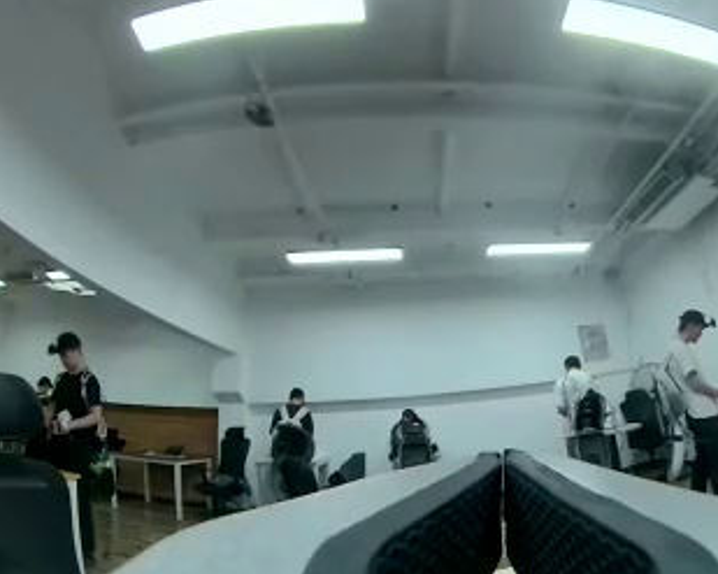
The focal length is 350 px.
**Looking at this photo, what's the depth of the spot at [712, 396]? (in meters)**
1.54 m.

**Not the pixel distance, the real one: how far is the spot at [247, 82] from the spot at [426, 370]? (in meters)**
3.81 m.

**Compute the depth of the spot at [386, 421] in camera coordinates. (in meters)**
4.58 m.

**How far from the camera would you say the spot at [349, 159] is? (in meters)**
3.39 m.

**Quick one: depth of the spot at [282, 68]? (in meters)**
2.61 m.

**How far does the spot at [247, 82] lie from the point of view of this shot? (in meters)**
2.71 m.

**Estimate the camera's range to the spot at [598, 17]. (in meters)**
1.17 m.

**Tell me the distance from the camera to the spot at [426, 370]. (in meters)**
4.64 m.

